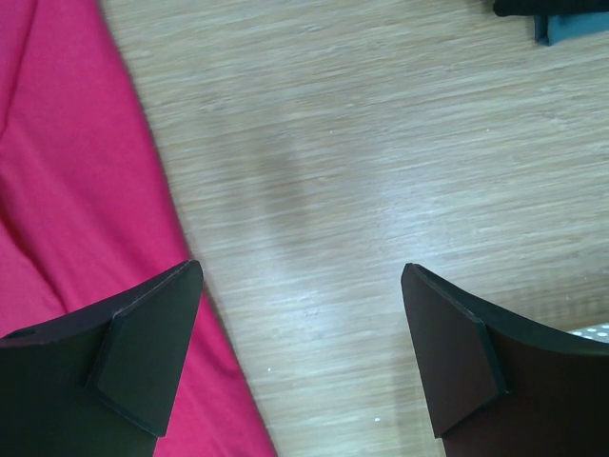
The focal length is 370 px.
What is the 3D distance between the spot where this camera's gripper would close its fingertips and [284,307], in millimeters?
158

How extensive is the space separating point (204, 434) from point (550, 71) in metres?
0.394

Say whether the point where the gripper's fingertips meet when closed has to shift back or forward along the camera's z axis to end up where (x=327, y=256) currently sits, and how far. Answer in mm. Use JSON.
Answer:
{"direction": "forward", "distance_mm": 143}

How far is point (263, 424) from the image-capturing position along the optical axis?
316 millimetres

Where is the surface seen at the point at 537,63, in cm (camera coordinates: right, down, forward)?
(16.8, -11.9, 26.7)

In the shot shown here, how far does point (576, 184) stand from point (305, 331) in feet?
0.783

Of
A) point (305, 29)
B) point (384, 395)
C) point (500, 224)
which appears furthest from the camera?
point (384, 395)

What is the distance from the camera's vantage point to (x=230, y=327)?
0.303 m

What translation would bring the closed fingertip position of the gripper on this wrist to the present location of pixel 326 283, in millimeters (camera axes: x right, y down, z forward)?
(19, 26, 147)

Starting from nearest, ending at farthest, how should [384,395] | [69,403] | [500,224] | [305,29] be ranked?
[69,403] → [305,29] → [500,224] → [384,395]

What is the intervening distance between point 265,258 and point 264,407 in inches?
5.11

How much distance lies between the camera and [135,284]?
0.959 feet

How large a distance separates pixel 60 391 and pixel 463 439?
0.300 feet

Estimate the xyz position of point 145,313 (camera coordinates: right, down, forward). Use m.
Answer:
(-0.043, 0.023, 0.100)

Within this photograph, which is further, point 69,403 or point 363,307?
point 363,307

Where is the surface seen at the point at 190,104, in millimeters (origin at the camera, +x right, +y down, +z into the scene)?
(-85, -91, 273)

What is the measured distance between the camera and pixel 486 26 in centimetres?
26.3

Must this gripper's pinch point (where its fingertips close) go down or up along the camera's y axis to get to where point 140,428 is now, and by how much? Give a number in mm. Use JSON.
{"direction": "down", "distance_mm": 35}

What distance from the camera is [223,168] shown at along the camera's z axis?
28.1cm

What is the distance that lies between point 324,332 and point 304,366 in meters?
0.034

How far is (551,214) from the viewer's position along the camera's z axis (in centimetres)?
28.6

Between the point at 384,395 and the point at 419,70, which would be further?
the point at 384,395

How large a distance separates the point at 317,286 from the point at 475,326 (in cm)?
21.4

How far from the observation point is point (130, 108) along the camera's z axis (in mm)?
271

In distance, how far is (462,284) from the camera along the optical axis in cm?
29.6

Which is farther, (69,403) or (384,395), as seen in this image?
(384,395)

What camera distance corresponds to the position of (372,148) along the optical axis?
0.278 meters
